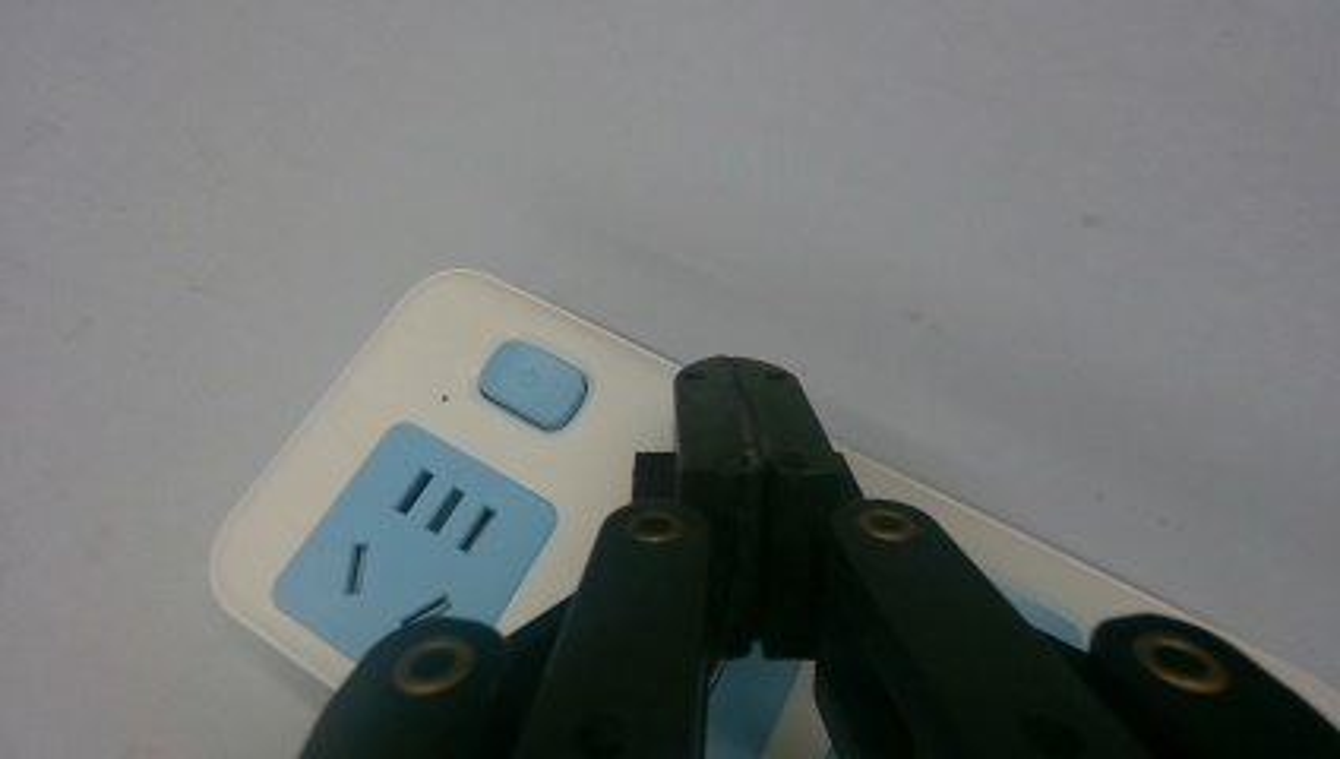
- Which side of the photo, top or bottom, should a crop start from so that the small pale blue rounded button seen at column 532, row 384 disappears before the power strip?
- Top
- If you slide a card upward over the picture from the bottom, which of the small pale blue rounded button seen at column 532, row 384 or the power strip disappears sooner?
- The power strip
